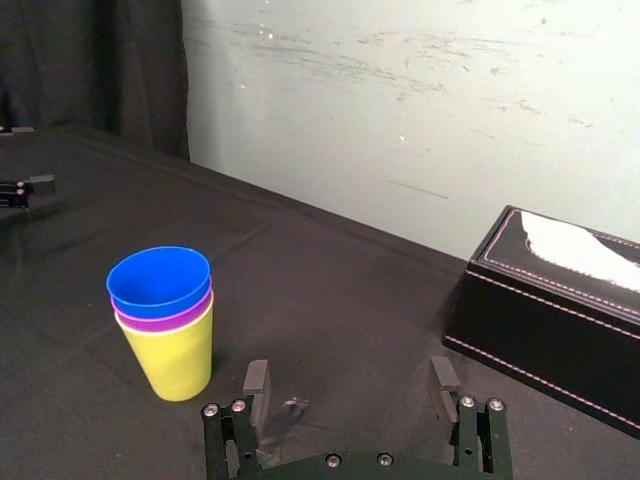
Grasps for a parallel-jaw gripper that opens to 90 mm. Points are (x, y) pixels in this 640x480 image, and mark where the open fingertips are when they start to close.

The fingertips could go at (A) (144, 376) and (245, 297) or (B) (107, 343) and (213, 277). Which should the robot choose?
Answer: B

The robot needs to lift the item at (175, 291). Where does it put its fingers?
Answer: [[99, 322], [227, 291]]

